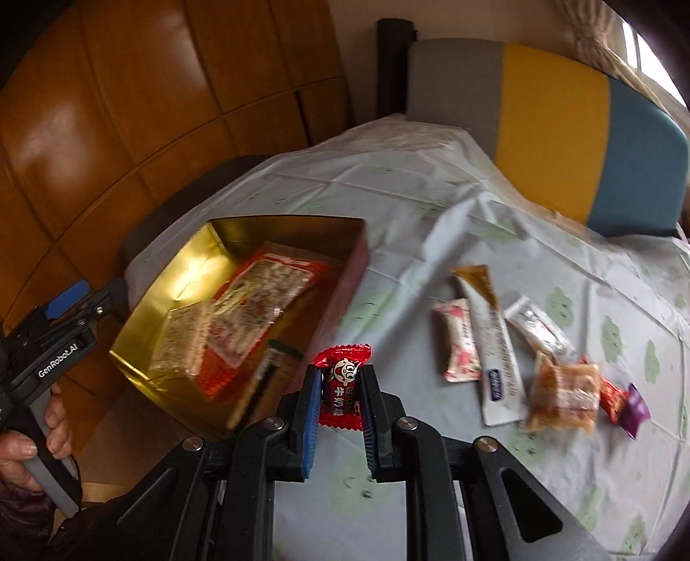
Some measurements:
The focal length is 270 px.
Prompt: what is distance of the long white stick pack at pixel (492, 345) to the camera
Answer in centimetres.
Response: 21.5 cm

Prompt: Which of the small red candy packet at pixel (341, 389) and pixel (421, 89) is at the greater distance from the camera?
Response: pixel (421, 89)

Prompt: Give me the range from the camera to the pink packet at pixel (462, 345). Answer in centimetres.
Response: 21.8 cm

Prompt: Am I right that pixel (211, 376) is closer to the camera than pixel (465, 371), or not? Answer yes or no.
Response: no

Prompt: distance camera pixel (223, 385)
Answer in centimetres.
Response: 23.4 cm

